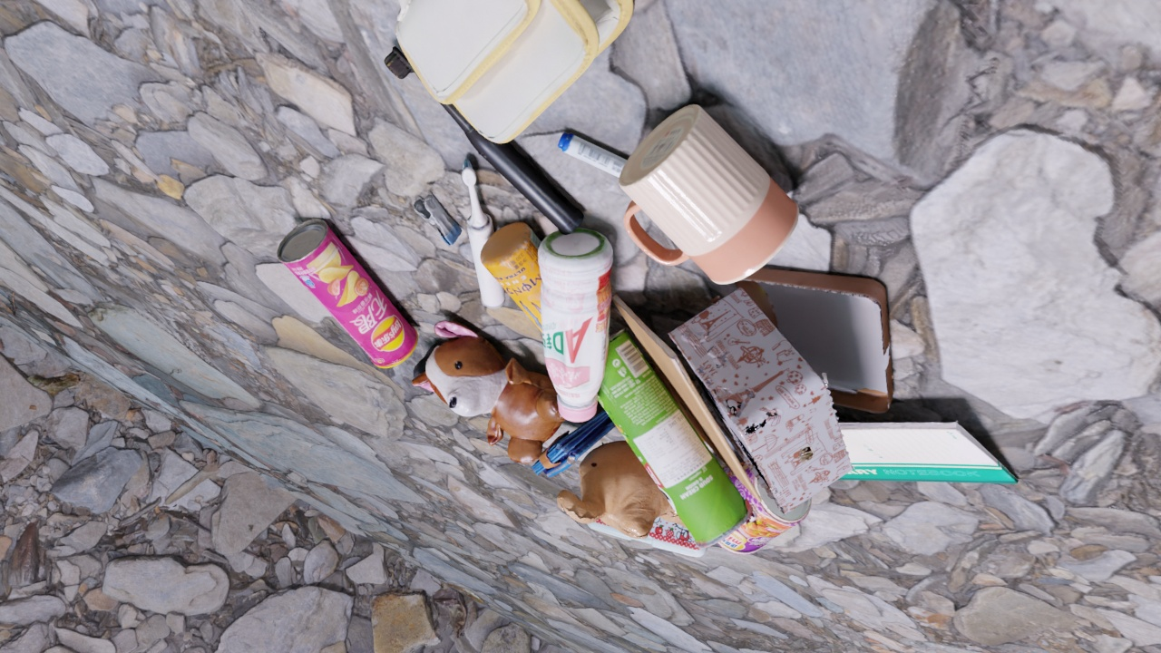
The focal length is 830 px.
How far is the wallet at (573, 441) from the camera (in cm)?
107.9
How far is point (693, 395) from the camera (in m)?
0.826
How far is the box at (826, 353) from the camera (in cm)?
73.4
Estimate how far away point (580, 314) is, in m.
0.764
